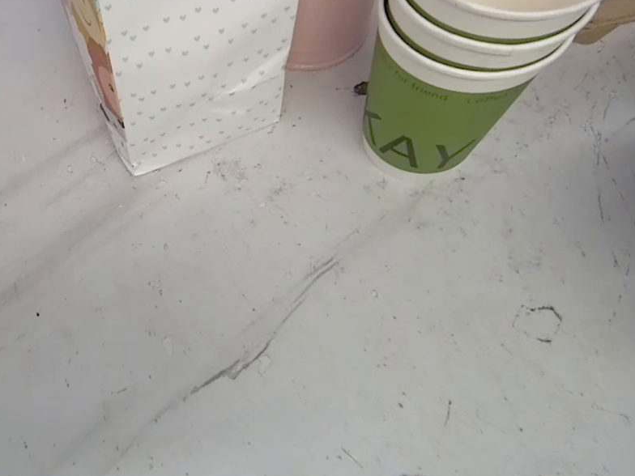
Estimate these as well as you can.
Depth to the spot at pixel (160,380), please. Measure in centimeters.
31.2 cm
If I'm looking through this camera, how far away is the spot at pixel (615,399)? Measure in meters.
0.350 m
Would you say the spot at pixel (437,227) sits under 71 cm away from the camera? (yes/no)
Yes
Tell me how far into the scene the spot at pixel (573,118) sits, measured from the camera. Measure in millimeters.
430 mm
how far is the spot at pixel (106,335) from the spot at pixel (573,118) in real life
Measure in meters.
0.329 m
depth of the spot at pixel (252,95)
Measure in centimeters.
35.6 cm
